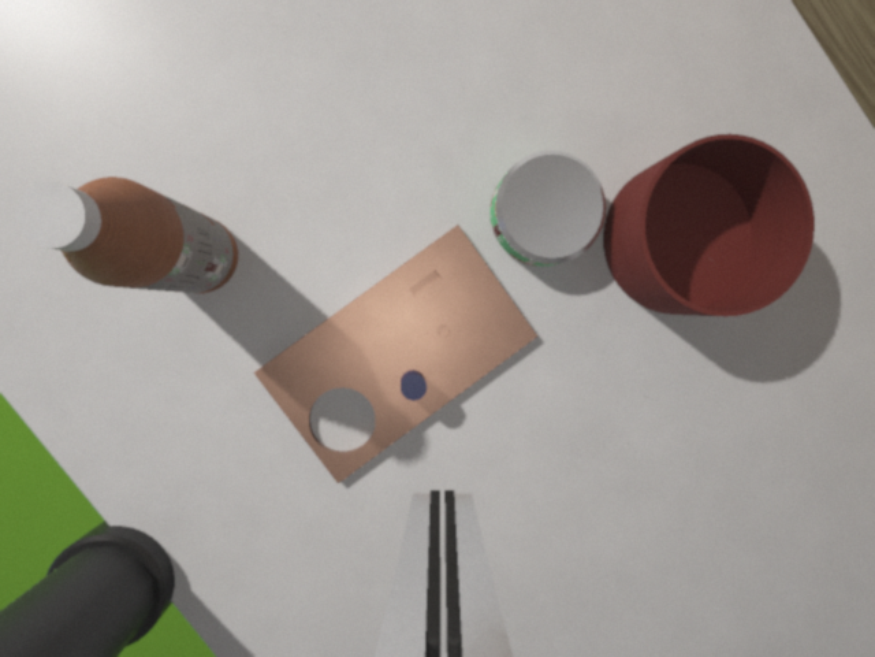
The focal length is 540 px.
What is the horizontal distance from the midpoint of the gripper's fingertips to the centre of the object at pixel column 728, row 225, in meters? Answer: 0.24
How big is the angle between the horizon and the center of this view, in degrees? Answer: 86
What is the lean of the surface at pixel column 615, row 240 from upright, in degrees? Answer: 1
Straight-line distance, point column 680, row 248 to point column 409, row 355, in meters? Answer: 0.24
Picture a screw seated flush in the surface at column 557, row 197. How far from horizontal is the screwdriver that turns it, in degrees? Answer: 90
